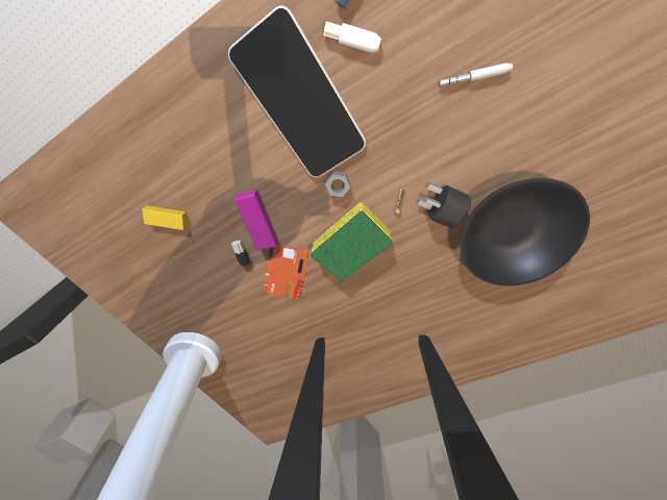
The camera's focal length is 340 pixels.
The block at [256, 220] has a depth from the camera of 41.3 centimetres.
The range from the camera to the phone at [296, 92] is 34.5 centimetres.
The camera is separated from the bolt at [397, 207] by 41.1 centimetres.
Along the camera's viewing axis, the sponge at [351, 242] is 40.6 centimetres out.
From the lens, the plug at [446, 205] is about 37.6 centimetres away.
